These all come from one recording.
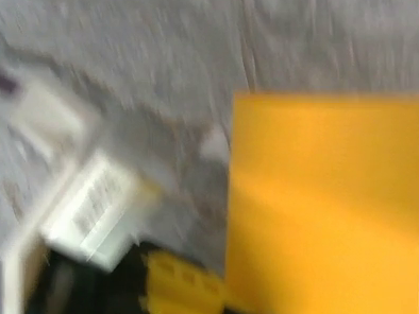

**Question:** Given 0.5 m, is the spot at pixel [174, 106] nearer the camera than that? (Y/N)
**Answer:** Y

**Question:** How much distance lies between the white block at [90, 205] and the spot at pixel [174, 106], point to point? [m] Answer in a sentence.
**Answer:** The 3D distance between the white block at [90, 205] and the spot at pixel [174, 106] comes to 0.124 m.

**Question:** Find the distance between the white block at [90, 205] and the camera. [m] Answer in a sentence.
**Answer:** The white block at [90, 205] has a depth from the camera of 0.124 m.

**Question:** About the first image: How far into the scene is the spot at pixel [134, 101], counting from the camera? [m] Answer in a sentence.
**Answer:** In camera coordinates, the spot at pixel [134, 101] has a depth of 0.261 m.

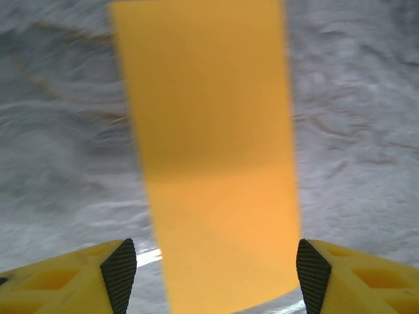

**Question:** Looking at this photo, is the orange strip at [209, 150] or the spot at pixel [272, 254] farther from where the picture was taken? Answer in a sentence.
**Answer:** Depth comparison of the orange strip at [209, 150] and the spot at pixel [272, 254]: the farther is the spot at pixel [272, 254].

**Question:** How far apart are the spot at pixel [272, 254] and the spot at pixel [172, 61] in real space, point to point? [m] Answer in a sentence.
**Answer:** The spot at pixel [272, 254] and the spot at pixel [172, 61] are 0.146 m apart.

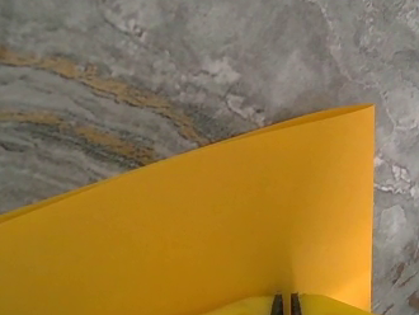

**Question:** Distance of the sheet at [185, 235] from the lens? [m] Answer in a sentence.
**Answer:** Looking through the camera, the sheet at [185, 235] is about 0.079 m away.

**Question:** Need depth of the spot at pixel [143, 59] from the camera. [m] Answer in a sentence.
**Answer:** By my estimate, the spot at pixel [143, 59] is 0.069 m from the camera.

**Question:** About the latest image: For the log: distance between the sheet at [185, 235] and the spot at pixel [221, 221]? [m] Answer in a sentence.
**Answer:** The straight-line distance between the sheet at [185, 235] and the spot at pixel [221, 221] is 0.007 m.

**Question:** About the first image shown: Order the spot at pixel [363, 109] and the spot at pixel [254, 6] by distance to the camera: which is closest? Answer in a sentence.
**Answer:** Of the spot at pixel [363, 109] and the spot at pixel [254, 6], nearest the camera position is the spot at pixel [363, 109].

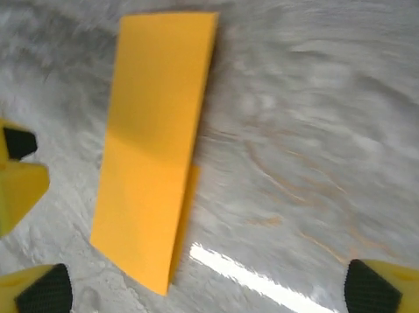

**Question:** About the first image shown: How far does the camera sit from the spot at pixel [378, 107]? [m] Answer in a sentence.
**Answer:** Relative to the camera, the spot at pixel [378, 107] sits at a depth of 0.155 m.

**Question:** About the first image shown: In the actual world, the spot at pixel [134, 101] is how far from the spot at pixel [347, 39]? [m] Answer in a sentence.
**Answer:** A string stretched from the spot at pixel [134, 101] to the spot at pixel [347, 39] would measure 0.135 m.

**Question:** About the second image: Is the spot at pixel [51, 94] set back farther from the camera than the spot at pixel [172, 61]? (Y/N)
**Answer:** N

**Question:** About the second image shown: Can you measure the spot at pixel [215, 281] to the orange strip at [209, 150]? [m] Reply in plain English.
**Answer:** Straight-line distance, the spot at pixel [215, 281] to the orange strip at [209, 150]: 0.086 m.

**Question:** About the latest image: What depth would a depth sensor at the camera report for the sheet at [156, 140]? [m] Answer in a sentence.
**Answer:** The sheet at [156, 140] has a depth from the camera of 0.242 m.

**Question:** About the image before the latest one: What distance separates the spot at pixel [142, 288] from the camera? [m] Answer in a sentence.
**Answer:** Seen from the camera, the spot at pixel [142, 288] lies at a depth of 0.078 m.

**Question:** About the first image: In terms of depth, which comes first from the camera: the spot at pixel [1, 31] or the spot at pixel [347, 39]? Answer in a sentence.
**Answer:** Of the spot at pixel [1, 31] and the spot at pixel [347, 39], the one in front from the camera's view is the spot at pixel [347, 39].

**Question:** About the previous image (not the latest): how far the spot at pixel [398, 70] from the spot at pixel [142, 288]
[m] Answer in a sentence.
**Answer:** A string stretched from the spot at pixel [398, 70] to the spot at pixel [142, 288] would measure 0.062 m.

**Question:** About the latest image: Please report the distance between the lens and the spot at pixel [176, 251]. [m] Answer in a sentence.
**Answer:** In camera coordinates, the spot at pixel [176, 251] has a depth of 0.244 m.

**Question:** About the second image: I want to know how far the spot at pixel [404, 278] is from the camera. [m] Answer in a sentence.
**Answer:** The spot at pixel [404, 278] appears at a camera distance of 0.063 m.

